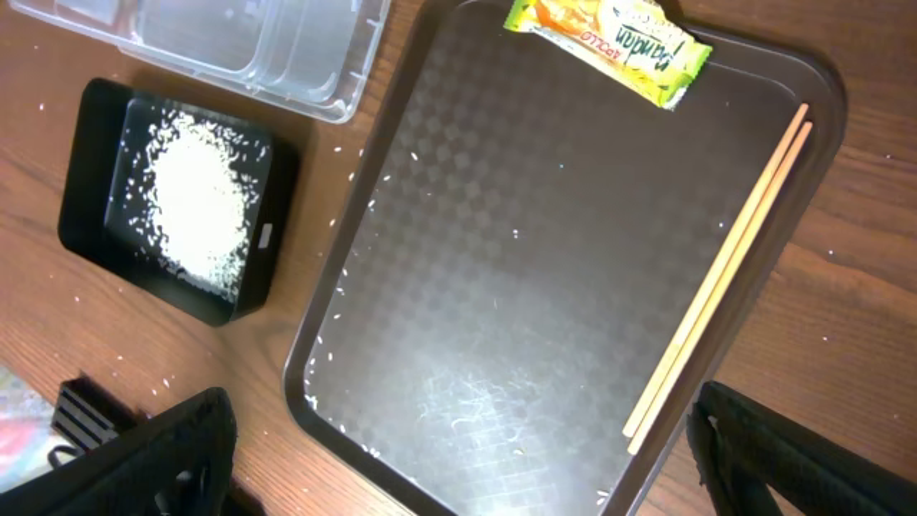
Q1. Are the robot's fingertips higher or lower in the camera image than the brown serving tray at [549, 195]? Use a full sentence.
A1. In the camera image, the robot's fingertips appear lower than the brown serving tray at [549, 195].

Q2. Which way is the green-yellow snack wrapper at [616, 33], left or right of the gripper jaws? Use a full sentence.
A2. From the hand's current position, the green-yellow snack wrapper at [616, 33] is to the right.

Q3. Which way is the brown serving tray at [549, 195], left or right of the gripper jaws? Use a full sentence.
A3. From the hand's current position, the brown serving tray at [549, 195] is to the right.

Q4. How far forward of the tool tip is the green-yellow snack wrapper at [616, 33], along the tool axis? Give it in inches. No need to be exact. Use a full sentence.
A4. The approach-axis offset between the TCP and the green-yellow snack wrapper at [616, 33] is 11 inches.

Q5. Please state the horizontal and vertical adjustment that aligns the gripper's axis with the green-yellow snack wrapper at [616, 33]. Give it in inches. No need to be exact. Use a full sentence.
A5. Aligning the claw with the green-yellow snack wrapper at [616, 33] in gripper coordinates takes 4 inches right and 3 inches up.

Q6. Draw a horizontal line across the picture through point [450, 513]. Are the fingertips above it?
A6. Yes.

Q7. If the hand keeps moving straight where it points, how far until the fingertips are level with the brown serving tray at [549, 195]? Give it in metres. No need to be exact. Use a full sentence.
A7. The along-axis distance from the fingertips to the brown serving tray at [549, 195] works out to 0.26 metres.

